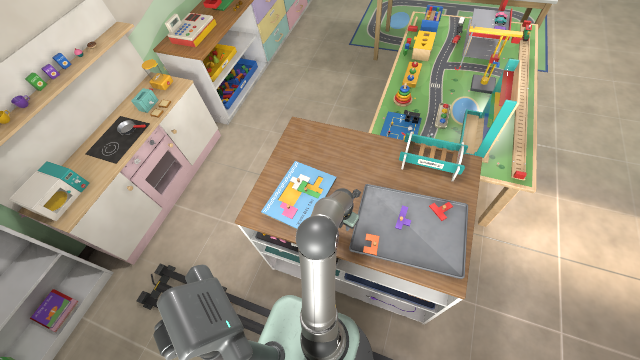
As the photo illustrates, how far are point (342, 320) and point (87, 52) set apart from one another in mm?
2070

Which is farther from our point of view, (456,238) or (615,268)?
(615,268)

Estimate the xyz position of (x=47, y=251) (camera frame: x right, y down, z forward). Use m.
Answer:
(-1.583, 0.415, 1.768)

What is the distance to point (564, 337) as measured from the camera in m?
1.69

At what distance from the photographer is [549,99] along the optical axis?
8.576ft

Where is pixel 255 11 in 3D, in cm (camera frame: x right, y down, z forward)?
(-56.4, -147.4, 266.3)

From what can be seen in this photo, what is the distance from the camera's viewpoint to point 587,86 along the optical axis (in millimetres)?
2653

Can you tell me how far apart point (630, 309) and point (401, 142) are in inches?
65.15

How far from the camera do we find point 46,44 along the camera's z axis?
5.437 feet

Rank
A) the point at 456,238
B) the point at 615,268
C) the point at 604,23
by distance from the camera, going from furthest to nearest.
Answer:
the point at 604,23, the point at 615,268, the point at 456,238

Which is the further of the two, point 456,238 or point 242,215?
point 242,215

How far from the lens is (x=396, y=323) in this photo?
180.6cm

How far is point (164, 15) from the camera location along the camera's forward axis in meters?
2.32

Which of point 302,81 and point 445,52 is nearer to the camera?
point 445,52

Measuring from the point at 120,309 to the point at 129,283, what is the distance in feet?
0.55

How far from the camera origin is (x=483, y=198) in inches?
85.88

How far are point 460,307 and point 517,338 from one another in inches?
12.52

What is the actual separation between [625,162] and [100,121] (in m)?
3.73

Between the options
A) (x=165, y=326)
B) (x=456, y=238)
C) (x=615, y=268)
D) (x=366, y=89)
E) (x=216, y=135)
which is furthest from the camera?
(x=366, y=89)

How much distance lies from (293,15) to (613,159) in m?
3.16

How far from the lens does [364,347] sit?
5.073 feet

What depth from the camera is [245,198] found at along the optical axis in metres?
2.37

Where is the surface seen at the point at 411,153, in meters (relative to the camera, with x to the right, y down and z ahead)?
(0.429, -0.124, 1.426)
